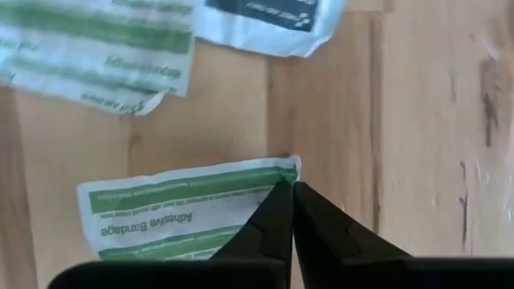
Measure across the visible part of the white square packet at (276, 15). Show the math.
Real size ≈ 4.4 cm
Edges: (195, 15), (340, 15)
Size in the image = 340 − 195 = 145 px
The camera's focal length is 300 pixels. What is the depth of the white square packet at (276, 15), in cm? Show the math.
Depth = focal length × real size / size in the image = 300 × 4.4 / 145 = 9.1 cm
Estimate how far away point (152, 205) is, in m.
0.100
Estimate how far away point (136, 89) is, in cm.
9.2
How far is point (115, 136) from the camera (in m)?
0.096
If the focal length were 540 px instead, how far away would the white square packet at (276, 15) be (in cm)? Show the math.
Depth = focal length × real size / size in the image = 540 × 4.4 / 145 = 16.4 cm
